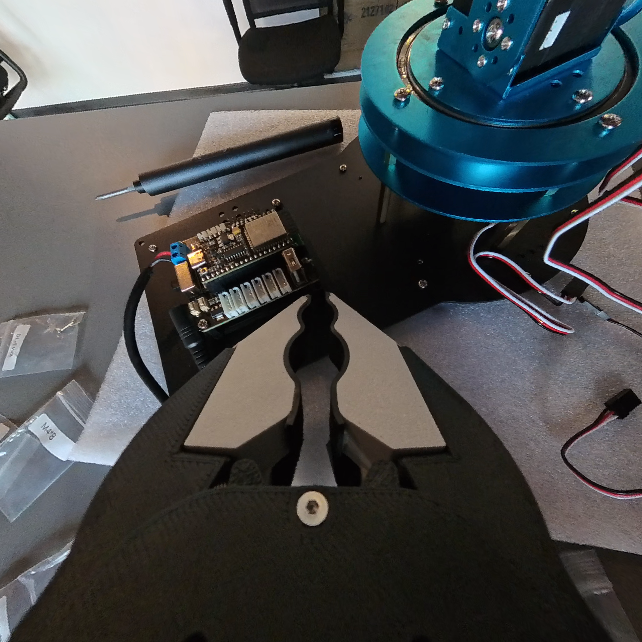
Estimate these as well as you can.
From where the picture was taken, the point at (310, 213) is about 7.1 in away.
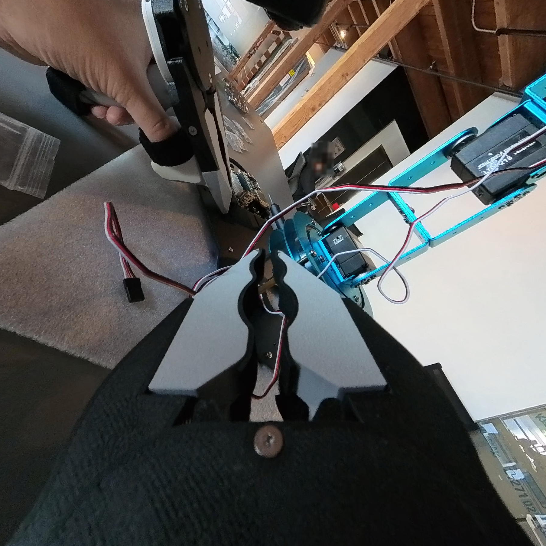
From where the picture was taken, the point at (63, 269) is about 4.7 in away.
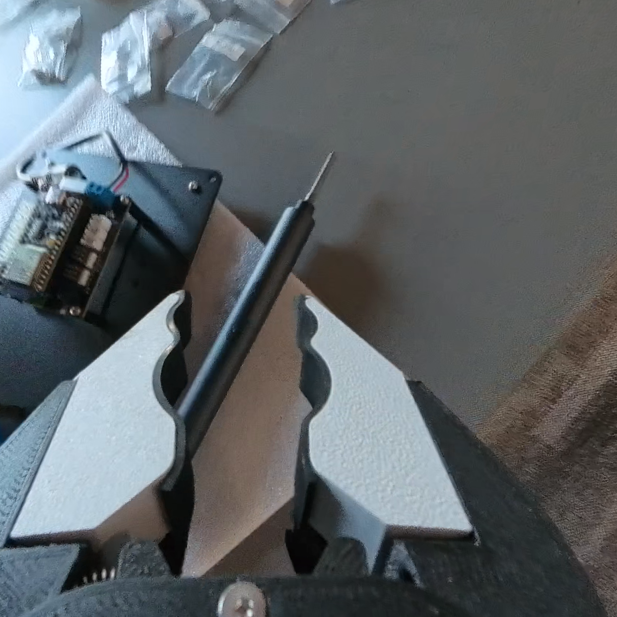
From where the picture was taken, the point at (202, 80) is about 9.9 in away.
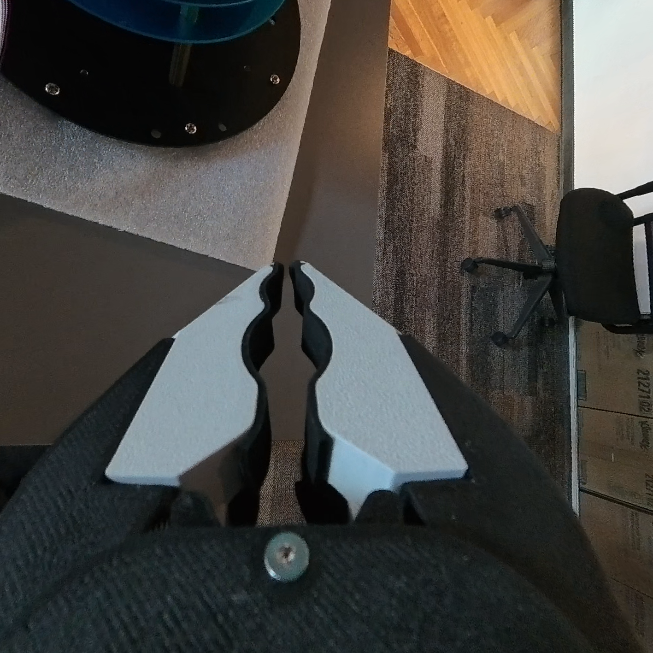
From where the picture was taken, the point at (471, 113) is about 71.9 in away.
